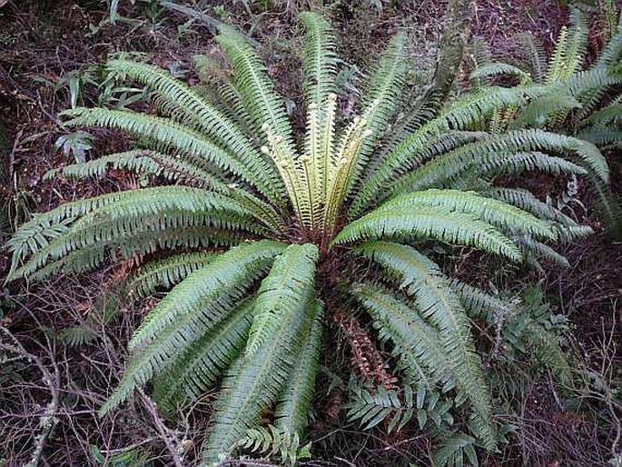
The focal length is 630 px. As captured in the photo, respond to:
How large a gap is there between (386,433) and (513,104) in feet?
6.30

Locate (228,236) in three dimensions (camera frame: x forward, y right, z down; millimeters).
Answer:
(3383, -445, 17)

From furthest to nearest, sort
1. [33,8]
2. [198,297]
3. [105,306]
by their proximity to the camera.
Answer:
[33,8], [105,306], [198,297]

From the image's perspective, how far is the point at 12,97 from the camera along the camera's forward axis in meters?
3.94

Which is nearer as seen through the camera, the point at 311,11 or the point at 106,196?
the point at 106,196

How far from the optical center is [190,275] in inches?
111

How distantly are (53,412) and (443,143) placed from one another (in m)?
2.44

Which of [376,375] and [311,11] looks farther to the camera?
[311,11]

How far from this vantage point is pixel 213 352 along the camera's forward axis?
2.99 metres

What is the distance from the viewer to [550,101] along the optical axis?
3.61 m

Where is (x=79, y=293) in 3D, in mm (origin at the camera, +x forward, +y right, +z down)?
(3398, -1254, 322)

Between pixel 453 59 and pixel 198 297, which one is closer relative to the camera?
pixel 198 297

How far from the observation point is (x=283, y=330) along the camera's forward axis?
2.87 meters

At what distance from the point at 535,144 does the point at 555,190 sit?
828mm

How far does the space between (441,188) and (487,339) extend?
854 mm

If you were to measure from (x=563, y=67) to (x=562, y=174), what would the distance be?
30.2 inches

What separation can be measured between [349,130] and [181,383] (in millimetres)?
1476

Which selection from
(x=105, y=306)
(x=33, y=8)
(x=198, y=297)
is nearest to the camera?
(x=198, y=297)

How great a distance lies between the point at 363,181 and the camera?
3594 mm

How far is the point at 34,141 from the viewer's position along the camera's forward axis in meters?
3.86

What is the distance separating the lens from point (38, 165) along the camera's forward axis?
12.4 ft

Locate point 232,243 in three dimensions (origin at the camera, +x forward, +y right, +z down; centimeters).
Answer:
(341, -42, 6)

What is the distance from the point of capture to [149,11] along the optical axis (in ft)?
14.2
